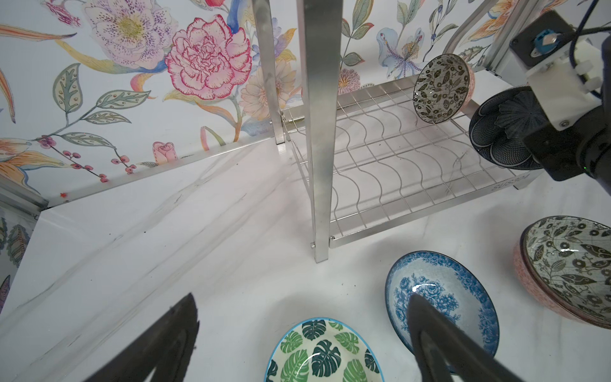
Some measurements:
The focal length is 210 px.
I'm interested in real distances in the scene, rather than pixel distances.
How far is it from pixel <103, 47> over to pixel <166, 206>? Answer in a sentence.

The Euclidean distance from pixel <103, 47> to pixel <166, 206> measures 0.259 m.

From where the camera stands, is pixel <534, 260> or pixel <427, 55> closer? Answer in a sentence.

When pixel <534, 260> and pixel <427, 55> are compared by distance to the camera, the closer is pixel <534, 260>.

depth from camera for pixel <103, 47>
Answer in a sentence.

Relative to the camera, pixel <103, 47> sits at a depth of 0.337 m.

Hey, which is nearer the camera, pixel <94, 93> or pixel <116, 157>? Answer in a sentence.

In this photo, of pixel <94, 93> and pixel <116, 157>, the one closer to the camera is pixel <94, 93>.

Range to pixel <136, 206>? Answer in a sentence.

The depth of pixel <136, 206> is 0.421 m.

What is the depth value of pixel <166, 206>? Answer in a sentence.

Relative to the camera, pixel <166, 206> sits at a depth of 0.416 m.

